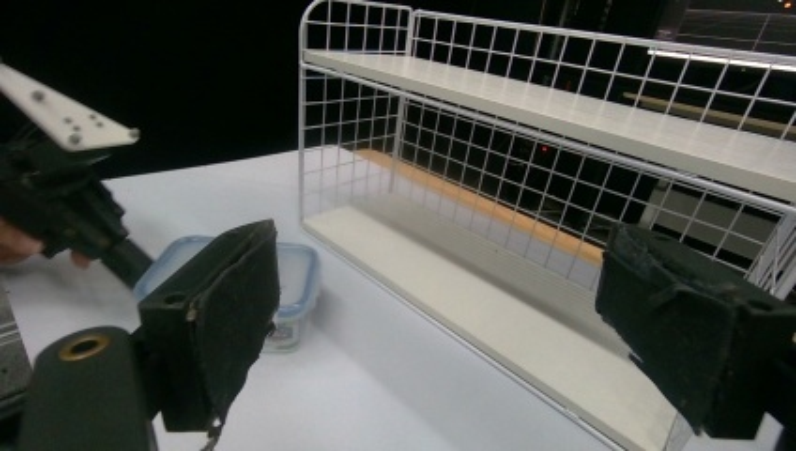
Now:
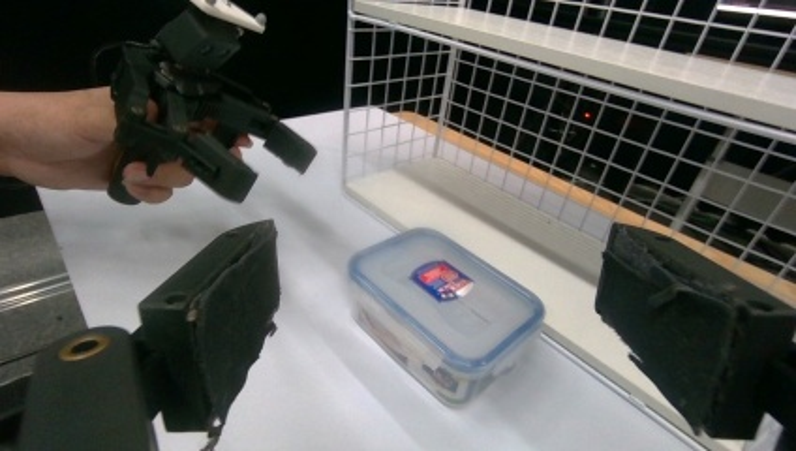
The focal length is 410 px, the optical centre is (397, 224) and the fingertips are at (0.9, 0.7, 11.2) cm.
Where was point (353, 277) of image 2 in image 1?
[314, 305]
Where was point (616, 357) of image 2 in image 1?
[552, 374]
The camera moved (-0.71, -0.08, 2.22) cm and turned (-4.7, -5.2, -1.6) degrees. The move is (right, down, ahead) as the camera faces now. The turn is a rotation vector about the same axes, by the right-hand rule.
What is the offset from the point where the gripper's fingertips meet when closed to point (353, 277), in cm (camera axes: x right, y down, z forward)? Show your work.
Same point in image 1: (314, 305)
Lens distortion: small
Corrected for the turn = (314, 305) rotated by (4.7, 5.2, 1.6) degrees = (351, 268)
Disparity in y = 268 - 277 = -9 px, too small to triangulate
Estimated depth ≈ 27.8 cm
Right of the camera = (x - centre x) · depth / focal length = (353 - 397) · 27.8 / 410 = -3.0 cm
Down from the camera = (y - centre y) · depth / focal length = (277 - 224) · 27.8 / 410 = 3.6 cm
Offset = (right, down, depth) - fingertips = (-3.0, 3.6, 27.8) - (0.9, 0.7, 11.2) = (-3.9, 2.9, 16.6) cm
Between the fingers? no
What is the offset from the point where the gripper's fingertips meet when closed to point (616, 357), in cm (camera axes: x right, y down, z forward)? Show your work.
Same point in image 1: (552, 374)
Lens distortion: small, but the parallax is too slight for a reliable depth
Estimated depth ≈ 29.1 cm
Right of the camera ≈ 15.7 cm
Down from the camera ≈ 9.5 cm
Offset = (right, down, depth) - fingertips = (15.7, 9.5, 29.1) - (0.9, 0.7, 11.2) = (14.8, 8.8, 17.9) cm
Between the fingers? no
